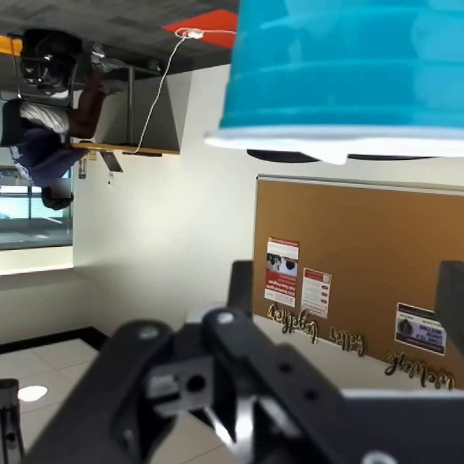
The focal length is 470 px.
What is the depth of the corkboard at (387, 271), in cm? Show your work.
True size ≈ 96.8 cm
Edge pixels: (377, 358), (398, 189)
Size in pixels = √((398 - 377)² + (358 - 189)²) = 170 px
Depth = focal length · true size / size in pixels = 470 · 96.8 / 170 = 267.6 cm
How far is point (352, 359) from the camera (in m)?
2.839
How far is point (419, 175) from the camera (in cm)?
247.5
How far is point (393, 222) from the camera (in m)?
2.588
